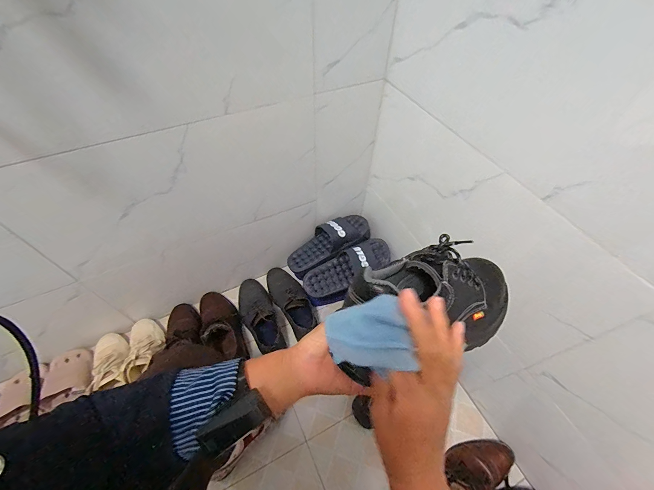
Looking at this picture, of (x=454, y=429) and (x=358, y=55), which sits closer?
(x=358, y=55)

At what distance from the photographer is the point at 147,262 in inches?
29.35

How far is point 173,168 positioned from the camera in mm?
588

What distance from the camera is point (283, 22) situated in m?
0.485

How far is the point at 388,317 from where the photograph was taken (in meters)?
0.265

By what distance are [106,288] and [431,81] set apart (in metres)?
0.879

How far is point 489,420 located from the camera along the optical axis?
0.768 m

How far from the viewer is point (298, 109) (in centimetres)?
60.8

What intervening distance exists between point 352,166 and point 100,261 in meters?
0.651

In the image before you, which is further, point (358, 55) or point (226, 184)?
point (226, 184)

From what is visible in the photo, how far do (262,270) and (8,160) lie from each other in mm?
631

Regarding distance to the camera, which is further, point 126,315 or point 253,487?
point 126,315

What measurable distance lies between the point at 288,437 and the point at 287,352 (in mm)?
527

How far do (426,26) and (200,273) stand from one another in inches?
32.08

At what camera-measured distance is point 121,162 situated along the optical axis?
1.769 ft

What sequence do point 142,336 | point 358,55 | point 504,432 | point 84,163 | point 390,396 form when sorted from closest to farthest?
1. point 390,396
2. point 84,163
3. point 358,55
4. point 504,432
5. point 142,336

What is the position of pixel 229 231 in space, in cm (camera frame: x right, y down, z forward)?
(-26.2, -3.6, 78.7)

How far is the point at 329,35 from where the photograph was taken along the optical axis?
52.4 centimetres

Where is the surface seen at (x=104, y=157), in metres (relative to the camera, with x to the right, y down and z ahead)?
(-0.394, -0.155, 0.519)

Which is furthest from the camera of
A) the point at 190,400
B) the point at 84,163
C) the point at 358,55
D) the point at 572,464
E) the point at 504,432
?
the point at 504,432

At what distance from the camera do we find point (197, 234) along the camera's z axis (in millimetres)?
745

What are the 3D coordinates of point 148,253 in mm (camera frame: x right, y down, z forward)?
(-439, 21, 722)

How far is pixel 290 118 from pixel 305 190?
215mm
